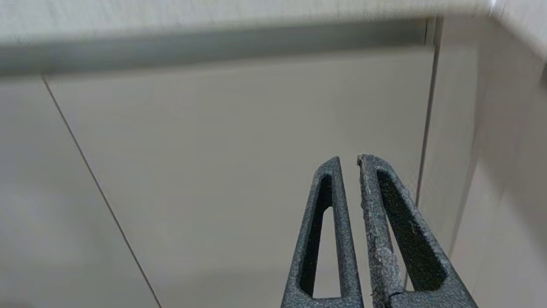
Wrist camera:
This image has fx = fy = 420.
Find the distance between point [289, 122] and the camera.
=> 379 millimetres
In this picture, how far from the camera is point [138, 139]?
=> 392 millimetres
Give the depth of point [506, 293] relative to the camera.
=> 356 millimetres
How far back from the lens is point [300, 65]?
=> 348 millimetres
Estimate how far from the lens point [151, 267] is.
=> 494 millimetres
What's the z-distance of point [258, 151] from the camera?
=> 397 millimetres
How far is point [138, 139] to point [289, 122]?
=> 135 millimetres
